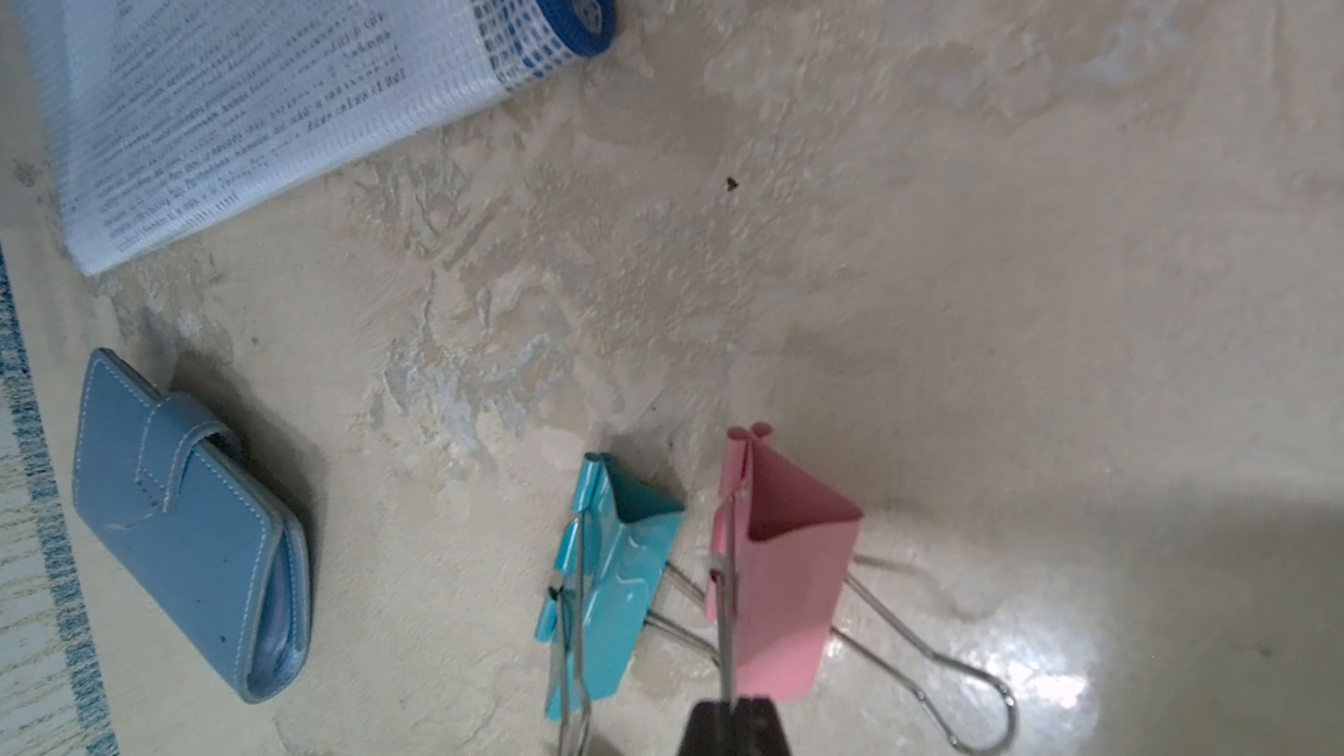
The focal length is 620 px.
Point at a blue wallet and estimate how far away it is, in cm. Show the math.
Pixel: (208, 541)
Edges: (83, 393), (308, 645)
Span in pixels = sqrt((308 - 83)^2 + (645 - 393)^2) = 338 px
Actual span ≈ 11.0 cm
Distance = focal length * actual span / span in pixels = 620 * 11.0 / 338 = 20.2 cm
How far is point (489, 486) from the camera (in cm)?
15.6
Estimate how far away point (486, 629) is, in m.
0.17
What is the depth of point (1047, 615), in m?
0.11
